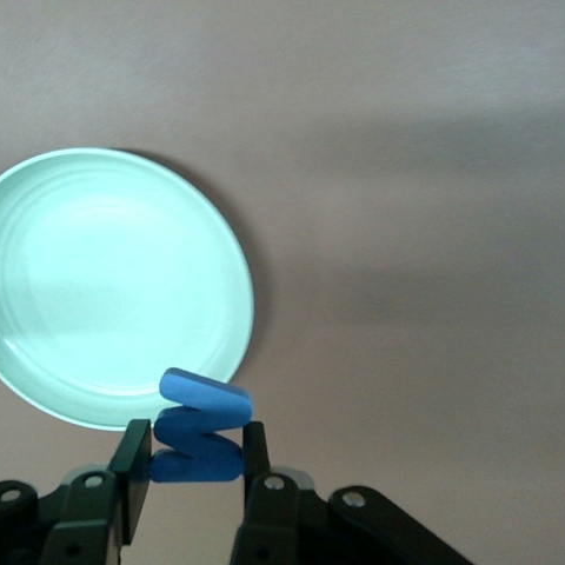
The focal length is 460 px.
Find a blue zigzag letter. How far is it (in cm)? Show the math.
Pixel: (203, 456)
Edges: (194, 480), (208, 379)
Size in pixels = sqrt((208 - 194)^2 + (480 - 379)^2) = 102 px
Physical size ≈ 3.5 cm
Distance = focal length * physical size / size in pixels = 460 * 3.5 / 102 = 15.8 cm
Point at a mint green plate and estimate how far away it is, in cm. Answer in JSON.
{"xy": [100, 276], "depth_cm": 31.7}
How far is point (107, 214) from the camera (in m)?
0.302
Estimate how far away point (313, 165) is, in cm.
28.4
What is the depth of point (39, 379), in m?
0.337
